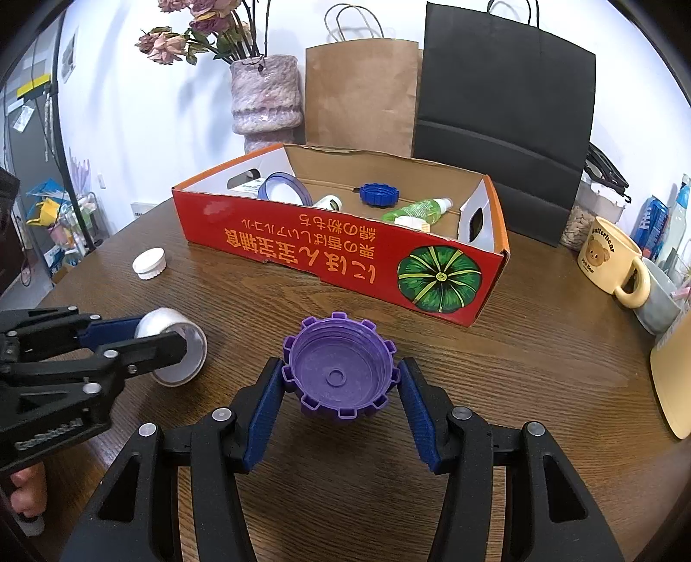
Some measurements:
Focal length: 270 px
Q: I'd like the distance from the camera to point <301, 455>.
A: Around 12.1 cm.
Q: How far back from the lens is the purple ridged lid seen at <338, 368>?
A: Around 11.8 cm.
Q: what depth is point <503, 436> at
A: Around 6.4 cm.
